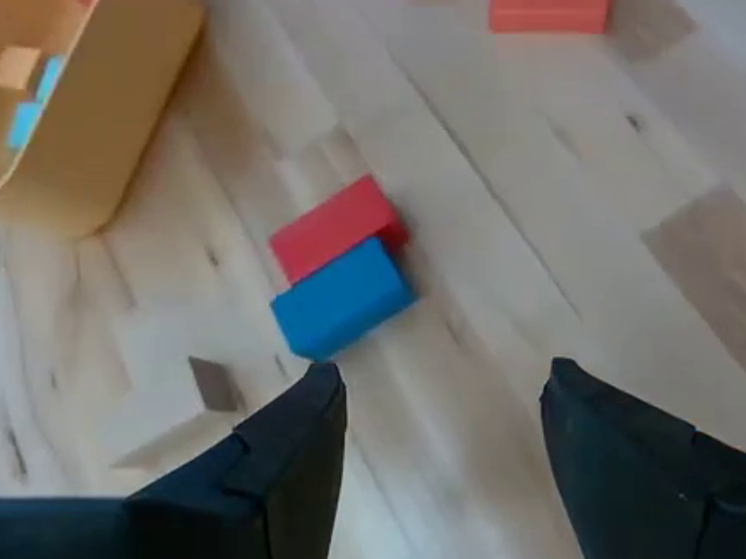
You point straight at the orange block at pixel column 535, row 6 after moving 2.5 inches right and 3.8 inches up.
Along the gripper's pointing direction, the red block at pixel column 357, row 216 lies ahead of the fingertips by 6.4 inches.
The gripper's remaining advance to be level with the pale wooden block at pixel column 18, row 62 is 10.9 inches.
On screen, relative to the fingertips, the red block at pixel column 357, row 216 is higher.
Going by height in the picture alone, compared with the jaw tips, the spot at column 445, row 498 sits lower.
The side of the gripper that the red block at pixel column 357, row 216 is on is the left.
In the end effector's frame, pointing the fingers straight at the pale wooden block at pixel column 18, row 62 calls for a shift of 9.7 inches left and 2.9 inches up.
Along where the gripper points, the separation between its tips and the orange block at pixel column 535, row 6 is 8.6 inches.
